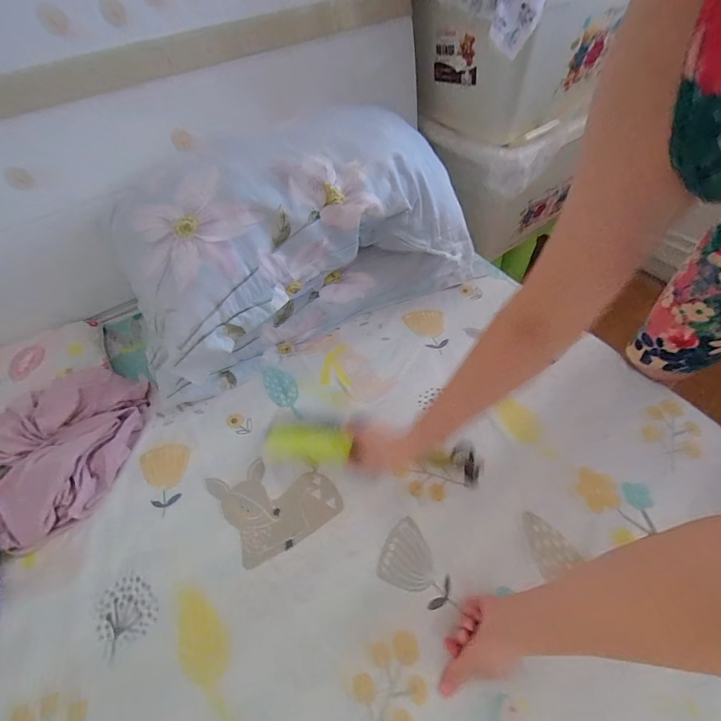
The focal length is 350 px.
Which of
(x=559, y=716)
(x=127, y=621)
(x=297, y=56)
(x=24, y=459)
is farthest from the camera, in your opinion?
(x=297, y=56)

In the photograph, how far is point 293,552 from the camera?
50.5 centimetres

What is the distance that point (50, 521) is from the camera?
0.54 m

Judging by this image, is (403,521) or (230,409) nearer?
(403,521)

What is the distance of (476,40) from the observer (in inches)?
28.94

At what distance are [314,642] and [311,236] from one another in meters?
0.58

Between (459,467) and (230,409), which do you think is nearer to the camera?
(459,467)

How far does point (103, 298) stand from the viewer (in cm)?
77.0

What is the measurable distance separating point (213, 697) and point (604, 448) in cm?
64.2

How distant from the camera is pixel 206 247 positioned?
54.3cm

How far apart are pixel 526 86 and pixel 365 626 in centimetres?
103.9

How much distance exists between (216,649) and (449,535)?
1.110 ft

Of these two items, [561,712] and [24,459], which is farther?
[24,459]

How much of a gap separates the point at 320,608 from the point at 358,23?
3.540 ft

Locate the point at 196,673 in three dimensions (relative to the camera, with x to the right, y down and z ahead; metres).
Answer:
(-0.200, 0.383, 0.425)

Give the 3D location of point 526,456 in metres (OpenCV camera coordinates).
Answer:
(0.270, 0.156, 0.564)

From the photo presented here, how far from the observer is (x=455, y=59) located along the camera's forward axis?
795 mm

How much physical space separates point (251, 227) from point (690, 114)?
0.52 meters

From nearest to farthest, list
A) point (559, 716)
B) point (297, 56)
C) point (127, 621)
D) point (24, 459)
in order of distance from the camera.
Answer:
point (559, 716) → point (127, 621) → point (24, 459) → point (297, 56)

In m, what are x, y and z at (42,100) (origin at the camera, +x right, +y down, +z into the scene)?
(-0.522, -0.428, 0.571)

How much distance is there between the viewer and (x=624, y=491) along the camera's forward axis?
0.53 metres

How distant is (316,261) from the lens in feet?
1.97

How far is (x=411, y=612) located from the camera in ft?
1.53
